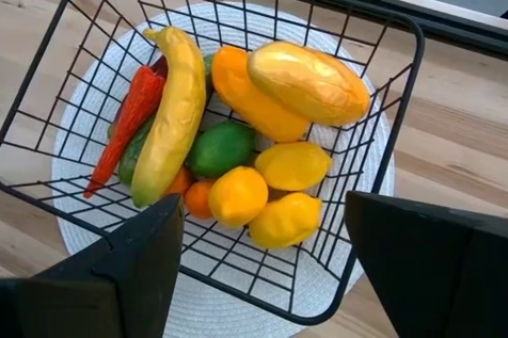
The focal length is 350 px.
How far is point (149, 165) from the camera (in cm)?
30.3
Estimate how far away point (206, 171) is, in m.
0.330
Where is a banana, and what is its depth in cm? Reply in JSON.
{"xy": [171, 114], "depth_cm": 31.3}
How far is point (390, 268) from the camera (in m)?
0.083
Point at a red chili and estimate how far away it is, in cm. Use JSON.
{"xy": [126, 124], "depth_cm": 33.7}
